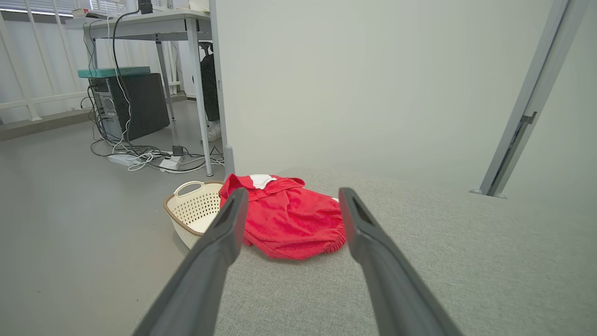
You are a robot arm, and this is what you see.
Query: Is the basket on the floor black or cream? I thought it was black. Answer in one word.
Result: Cream
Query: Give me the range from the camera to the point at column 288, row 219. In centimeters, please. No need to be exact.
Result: 30 centimeters.
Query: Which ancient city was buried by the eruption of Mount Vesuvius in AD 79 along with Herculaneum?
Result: Pompeii was buried by that eruption.
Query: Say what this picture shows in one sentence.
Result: It shows a red piece of fabric next to a cream basket on the floor of a room with a pale partition and a desk.
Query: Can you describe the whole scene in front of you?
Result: A crumpled red cloth lies on a grey carpet-like surface between my two gripper fingers, with a cream basket beside it. Behind them is a large plain pale panel, and to the left a desk stands over a dark computer case and a tangle of cables.
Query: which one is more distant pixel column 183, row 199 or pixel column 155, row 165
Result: Pixel column 155, row 165.
